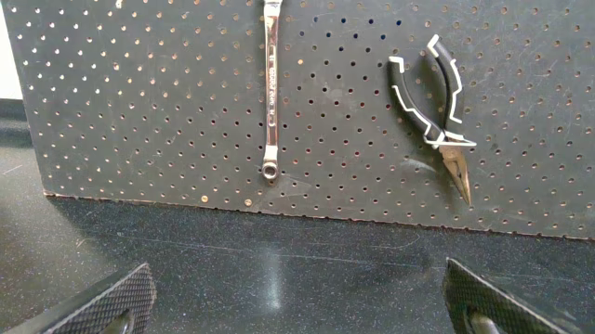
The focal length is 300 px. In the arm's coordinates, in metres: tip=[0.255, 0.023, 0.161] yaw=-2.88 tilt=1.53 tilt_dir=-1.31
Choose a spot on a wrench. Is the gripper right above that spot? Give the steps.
Wrench: pixel (270, 93)
Going straight down, the gripper lands: below the picture
Gap right in the picture ≈ -0.035 m
Gap up in the picture ≈ 0.232 m
Picture right, in the arm's axes = (cos(yaw), sin(yaw)) = (cos(-2.88), sin(-2.88)) = (-0.966, -0.259)
Picture up, in the arm's axes = (-sin(yaw), cos(yaw)) = (0.259, -0.966)
Move = gap right × picture right + gap up × picture up = -0.035 × (-0.966, -0.259) + 0.232 × (0.259, -0.966) = (0.094, -0.215) m
Goal = tip + move = (0.255, 0.023) + (0.094, -0.215) = (0.349, -0.192) m
Distance to move = √(0.094² + (-0.215)²) = 0.235 m
Lined up (within 0.02 m)? 0.235 ≥ 0.02, so no
